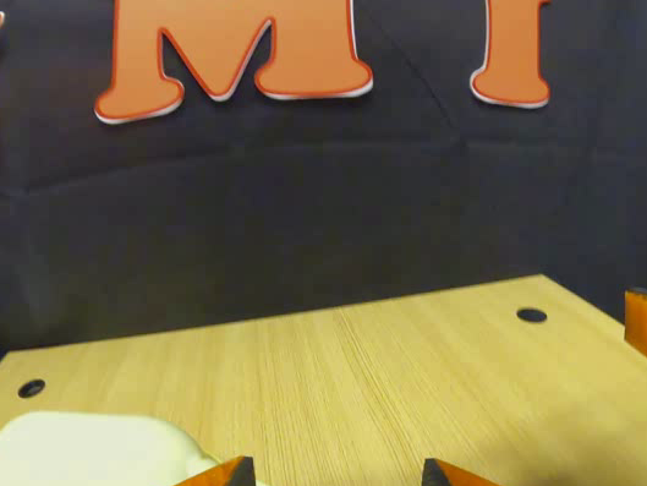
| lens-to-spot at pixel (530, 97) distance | 56 centimetres |
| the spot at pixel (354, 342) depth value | 59 centimetres |
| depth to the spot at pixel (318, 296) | 67 centimetres |
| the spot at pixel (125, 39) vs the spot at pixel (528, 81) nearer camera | The spot at pixel (125, 39) |
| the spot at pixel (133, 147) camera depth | 50 centimetres |
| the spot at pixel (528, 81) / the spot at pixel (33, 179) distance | 81 centimetres |
